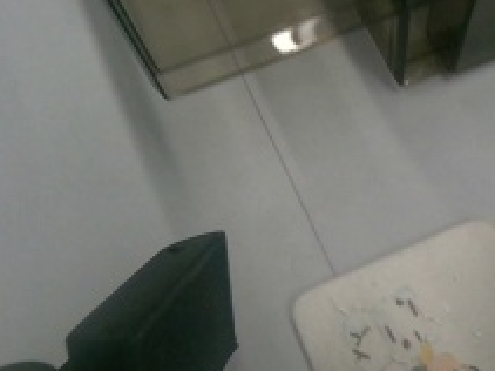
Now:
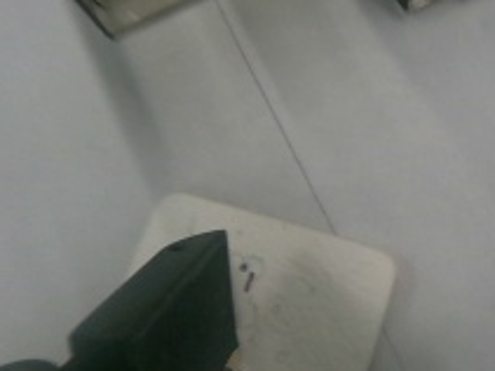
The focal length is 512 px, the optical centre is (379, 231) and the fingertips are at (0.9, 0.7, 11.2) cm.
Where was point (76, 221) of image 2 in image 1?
[96, 246]
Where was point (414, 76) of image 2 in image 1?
[405, 139]
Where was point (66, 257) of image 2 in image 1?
[84, 276]
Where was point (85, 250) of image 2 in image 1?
[103, 271]
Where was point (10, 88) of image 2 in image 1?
[40, 121]
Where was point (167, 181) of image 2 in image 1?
[184, 216]
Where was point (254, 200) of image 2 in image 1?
[261, 234]
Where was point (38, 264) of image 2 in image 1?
[55, 281]
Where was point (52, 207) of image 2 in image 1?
[74, 232]
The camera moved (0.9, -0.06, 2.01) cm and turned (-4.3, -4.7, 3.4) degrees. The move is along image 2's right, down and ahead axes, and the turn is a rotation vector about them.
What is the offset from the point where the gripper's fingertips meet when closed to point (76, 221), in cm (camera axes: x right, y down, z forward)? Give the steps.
Match in image 1: (96, 246)
Lens distortion: small
Without the rotation = (96, 246) rotated by (4.3, 4.7, -3.4) degrees = (149, 223)
Shift in x = 149 - 76 = 73 px
Pixels from centre = 149 - 379 = -230 px
Depth = (focal length · move right - pixels from centre · move ahead) / shift = (512 · 0.9 - (-230) · 2.01) / 73 = (460.8 - (-462.3)) / 73 = 923.1 / 73 = 12.6 cm
Right of the camera = (x - centre x) · depth / focal length = (76 - 379) · 12.6 / 512 = -7.5 cm
Down from the camera = (y - centre y) · depth / focal length = (221 - 231) · 12.6 / 512 = -0.2 cm
From the fingertips = (right, down, depth) - fingertips = (-7.5, -0.2, 12.6) - (0.9, 0.7, 11.2) = (-8.4, -0.9, 1.4) cm
Is that point where the fingertips would close? no
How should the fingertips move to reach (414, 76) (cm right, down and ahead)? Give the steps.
Match in image 1: (405, 139)
Lens distortion: small
Without the rotation = (405, 139) rotated by (4.3, 4.7, -3.4) degrees = (441, 95)
Shift in x = 441 - 414 = 27 px
Pixels from centre = 441 - 379 = 62 px
Depth = (focal length · move right - pixels from centre · move ahead) / shift = (512 · 0.9 - 62 · 2.01) / 27 = (460.8 - 124.62) / 27 = 336.18 / 27 = 12.5 cm
Right of the camera = (x - centre x) · depth / focal length = (414 - 379) · 12.5 / 512 = 0.9 cm
Down from the camera = (y - centre y) · depth / focal length = (76 - 231) · 12.5 / 512 = -3.8 cm
From the fingertips = (right, down, depth) - fingertips = (0.9, -3.8, 12.5) - (0.9, 0.7, 11.2) = (0.0, -4.5, 1.3) cm
Is that point where the fingertips would close? no
